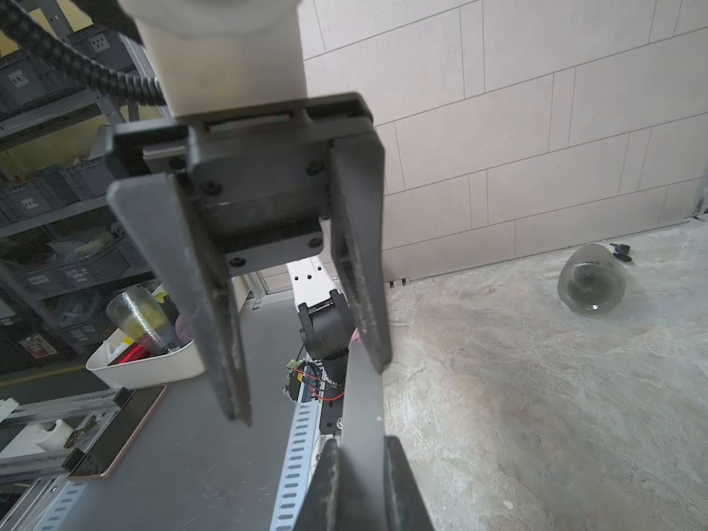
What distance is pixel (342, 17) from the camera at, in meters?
It's about 0.536 m away.
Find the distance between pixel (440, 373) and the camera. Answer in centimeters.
Estimated at 45.4 cm.
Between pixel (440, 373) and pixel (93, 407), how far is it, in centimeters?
approx 67.8 cm
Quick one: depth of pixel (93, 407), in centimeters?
Depth: 59.2 cm.
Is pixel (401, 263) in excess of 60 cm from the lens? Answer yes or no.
yes
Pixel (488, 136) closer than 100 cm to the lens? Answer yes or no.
yes
